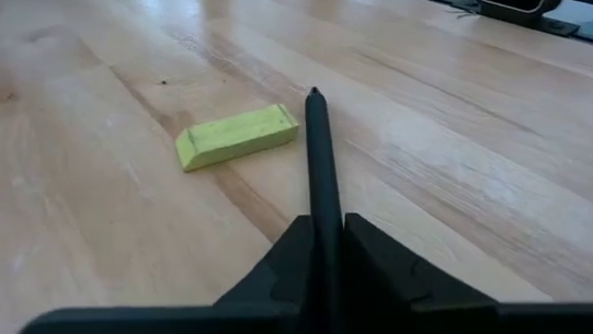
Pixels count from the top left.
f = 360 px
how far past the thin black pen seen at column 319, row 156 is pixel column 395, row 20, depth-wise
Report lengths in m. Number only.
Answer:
0.115
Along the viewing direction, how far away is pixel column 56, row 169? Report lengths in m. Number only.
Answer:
0.138
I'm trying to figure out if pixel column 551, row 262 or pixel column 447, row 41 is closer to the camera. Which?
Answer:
pixel column 551, row 262
